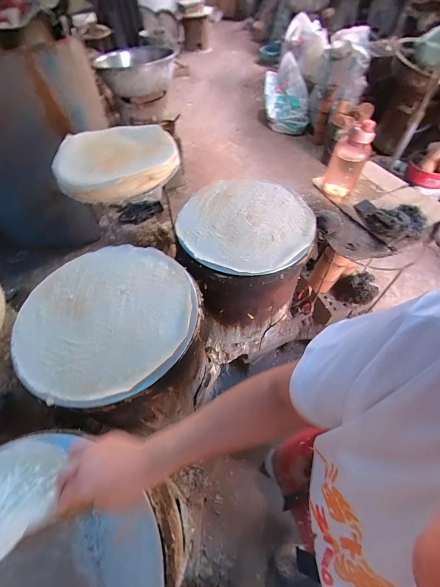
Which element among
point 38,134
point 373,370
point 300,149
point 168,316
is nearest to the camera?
point 373,370

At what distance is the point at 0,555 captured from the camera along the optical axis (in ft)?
1.24

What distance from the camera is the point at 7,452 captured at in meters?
0.45

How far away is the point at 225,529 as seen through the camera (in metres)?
1.08

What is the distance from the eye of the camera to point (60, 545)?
37.8 centimetres

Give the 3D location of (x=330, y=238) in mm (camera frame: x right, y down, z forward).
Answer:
(350, -175, 924)

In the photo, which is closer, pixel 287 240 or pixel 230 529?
pixel 287 240

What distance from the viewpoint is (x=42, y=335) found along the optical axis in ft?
1.91

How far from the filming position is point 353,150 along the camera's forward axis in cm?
92.5

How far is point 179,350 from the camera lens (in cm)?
55.0

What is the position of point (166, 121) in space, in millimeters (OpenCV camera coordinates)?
(-407, -1304, 2204)

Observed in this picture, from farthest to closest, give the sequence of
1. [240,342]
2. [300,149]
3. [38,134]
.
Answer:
[300,149] > [38,134] > [240,342]

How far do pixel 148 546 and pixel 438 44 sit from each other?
2.70 meters

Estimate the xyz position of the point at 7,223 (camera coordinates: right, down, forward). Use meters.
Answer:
(-1.315, -0.431, 1.797)

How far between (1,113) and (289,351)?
1793mm

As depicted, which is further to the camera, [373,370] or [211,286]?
[211,286]

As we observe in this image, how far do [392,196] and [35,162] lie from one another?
174.4cm

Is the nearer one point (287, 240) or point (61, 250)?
point (287, 240)

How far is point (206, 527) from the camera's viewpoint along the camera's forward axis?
1.07 metres

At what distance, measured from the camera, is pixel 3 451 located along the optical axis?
451 millimetres

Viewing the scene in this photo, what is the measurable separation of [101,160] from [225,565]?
1450 millimetres

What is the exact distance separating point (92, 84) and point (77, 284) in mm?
1566

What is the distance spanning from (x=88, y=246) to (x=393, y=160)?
2.31m
